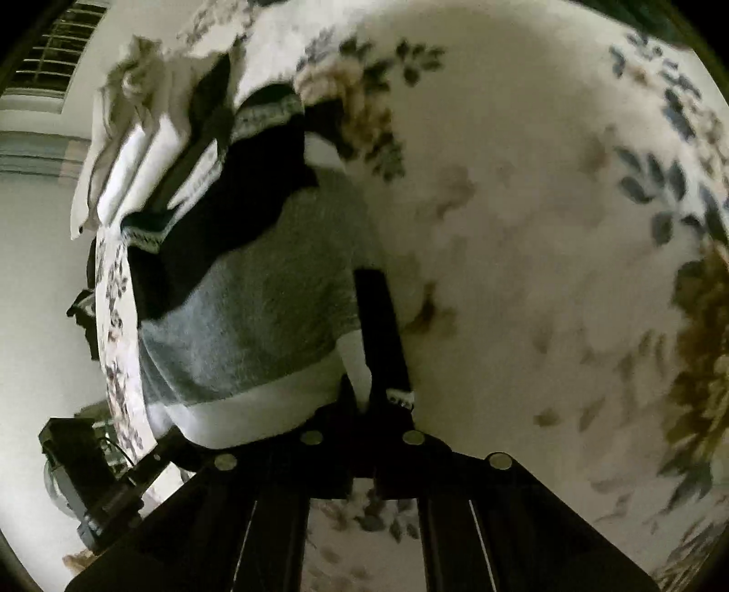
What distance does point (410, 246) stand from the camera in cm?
18.5

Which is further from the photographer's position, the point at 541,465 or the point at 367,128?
the point at 367,128

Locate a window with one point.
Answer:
(46, 54)

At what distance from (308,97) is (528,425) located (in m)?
0.33

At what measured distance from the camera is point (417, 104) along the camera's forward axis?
0.17 metres

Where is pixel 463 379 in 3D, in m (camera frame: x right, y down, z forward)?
(0.067, 0.047, 0.171)

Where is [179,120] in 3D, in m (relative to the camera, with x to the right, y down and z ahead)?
(-0.236, -0.244, 0.246)

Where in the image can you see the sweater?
[255, 310]

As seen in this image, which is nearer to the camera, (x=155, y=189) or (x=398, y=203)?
(x=398, y=203)

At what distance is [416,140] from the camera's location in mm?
173

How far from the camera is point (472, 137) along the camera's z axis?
156 millimetres

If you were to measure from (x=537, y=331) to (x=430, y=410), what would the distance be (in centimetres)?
8.9

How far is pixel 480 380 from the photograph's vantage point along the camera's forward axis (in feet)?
0.54

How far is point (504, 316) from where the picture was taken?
156 mm

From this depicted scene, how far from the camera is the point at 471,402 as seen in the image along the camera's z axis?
0.549 ft

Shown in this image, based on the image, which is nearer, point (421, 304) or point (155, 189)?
point (421, 304)

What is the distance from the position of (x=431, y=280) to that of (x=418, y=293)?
1.3cm

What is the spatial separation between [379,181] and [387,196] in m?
0.01

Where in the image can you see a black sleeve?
[377,318]

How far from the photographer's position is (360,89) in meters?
0.19
